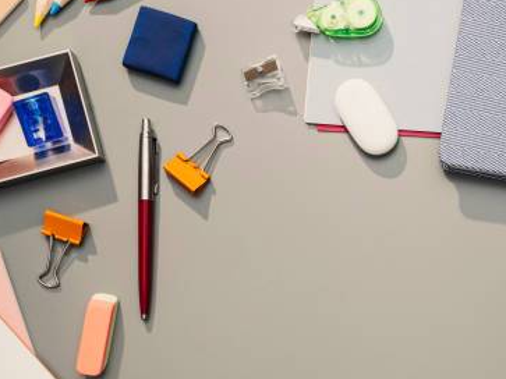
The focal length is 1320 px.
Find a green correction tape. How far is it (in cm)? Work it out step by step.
Position in the image: (343, 18)
Edge pixels: (293, 24), (382, 14)
Size in the image = sqrt((382 - 293)**2 + (24 - 14)**2) = 90 px
True size ~ 5.8 cm
Depth = focal length * true size / size in the image = 1320 * 5.8 / 90 = 85.1 cm
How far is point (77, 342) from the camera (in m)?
0.876
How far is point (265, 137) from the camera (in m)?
0.869
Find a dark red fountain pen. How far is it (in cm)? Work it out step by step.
Position in the image: (147, 212)
Edge pixels: (145, 321), (148, 119)
Size in the image = sqrt((148 - 145)**2 + (321 - 119)**2) = 202 px
True size ~ 13.2 cm
Depth = focal length * true size / size in the image = 1320 * 13.2 / 202 = 86.3 cm
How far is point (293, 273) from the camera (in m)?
0.867
